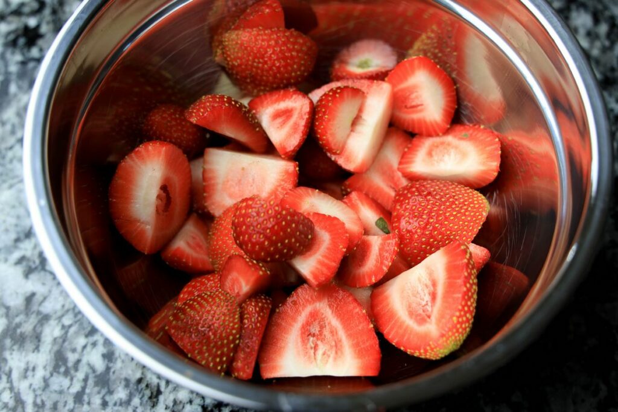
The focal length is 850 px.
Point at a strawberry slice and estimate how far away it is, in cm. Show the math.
Pixel: (319, 336)
Endpoints: (262, 340), (375, 334)
Apparent span = √((375 - 262)² + (340 - 334)²) = 113 px
Actual span ≈ 3.3 cm
Depth = focal length · actual span / apparent span = 850 · 3.3 / 113 = 24.8 cm
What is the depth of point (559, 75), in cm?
25.0
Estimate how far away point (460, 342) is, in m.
0.242
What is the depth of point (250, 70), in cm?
28.7
